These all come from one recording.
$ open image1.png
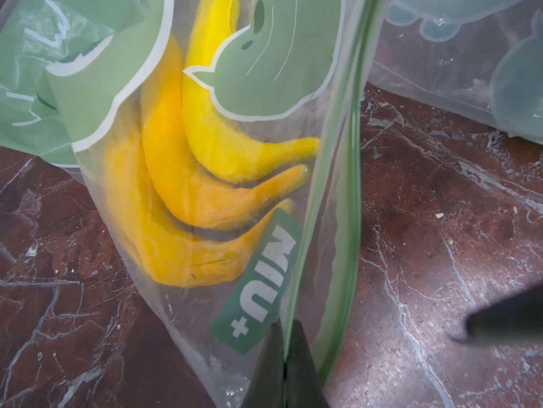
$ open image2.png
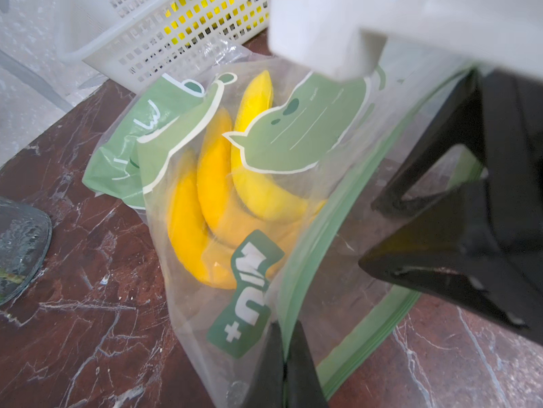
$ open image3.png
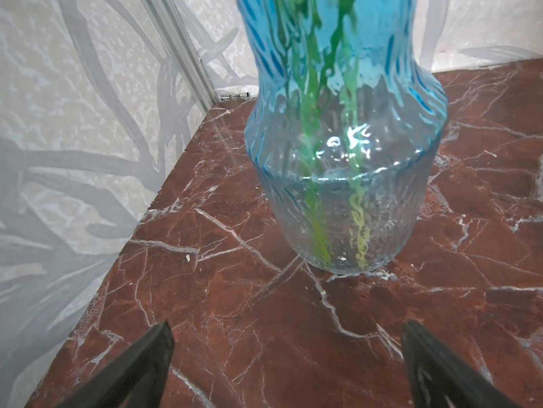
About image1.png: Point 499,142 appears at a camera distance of 145 mm.
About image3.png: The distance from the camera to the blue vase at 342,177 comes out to 108 mm.
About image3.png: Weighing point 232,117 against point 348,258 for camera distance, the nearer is point 348,258.
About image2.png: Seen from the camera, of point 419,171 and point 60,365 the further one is point 60,365.
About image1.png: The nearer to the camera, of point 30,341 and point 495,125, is point 495,125.
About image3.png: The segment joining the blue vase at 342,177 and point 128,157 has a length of 339 mm.
